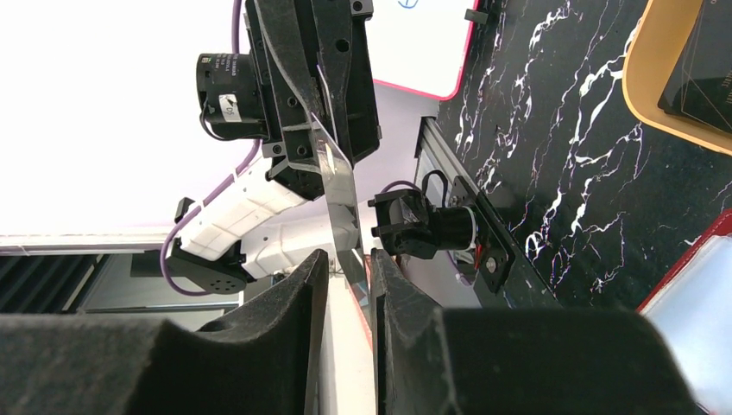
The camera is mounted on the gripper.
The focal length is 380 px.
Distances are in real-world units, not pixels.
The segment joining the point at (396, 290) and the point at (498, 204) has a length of 41.9 cm.
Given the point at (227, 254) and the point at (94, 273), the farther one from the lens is the point at (94, 273).
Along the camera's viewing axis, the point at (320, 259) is 12.7 cm out.
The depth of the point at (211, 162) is 73.9 cm.
